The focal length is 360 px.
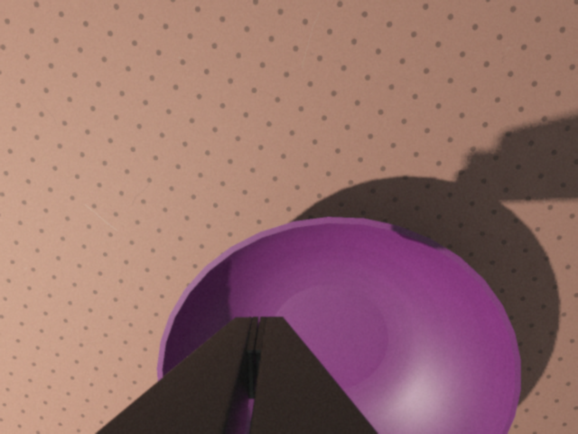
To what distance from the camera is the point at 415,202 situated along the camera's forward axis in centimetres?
22.1

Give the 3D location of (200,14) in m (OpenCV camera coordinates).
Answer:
(-0.051, -0.115, 0.202)

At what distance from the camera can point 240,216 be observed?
0.751 feet

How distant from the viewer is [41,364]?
0.862ft

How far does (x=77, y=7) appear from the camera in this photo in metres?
0.205

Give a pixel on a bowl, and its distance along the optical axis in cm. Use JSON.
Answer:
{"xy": [368, 321], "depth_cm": 23.7}

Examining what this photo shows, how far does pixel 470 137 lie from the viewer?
0.691ft

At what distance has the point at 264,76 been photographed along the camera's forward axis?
20.8cm

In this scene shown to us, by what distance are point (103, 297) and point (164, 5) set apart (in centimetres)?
19.1

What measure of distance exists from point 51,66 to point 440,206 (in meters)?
0.251

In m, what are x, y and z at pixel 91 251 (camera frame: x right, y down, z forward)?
(-0.133, 0.023, 0.240)

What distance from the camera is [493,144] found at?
21.1 cm

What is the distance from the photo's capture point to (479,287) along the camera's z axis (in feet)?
0.585

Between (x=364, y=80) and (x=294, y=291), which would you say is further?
(x=294, y=291)

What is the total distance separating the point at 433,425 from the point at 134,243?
22.7cm

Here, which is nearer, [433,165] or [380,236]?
[380,236]

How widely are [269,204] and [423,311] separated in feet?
0.387
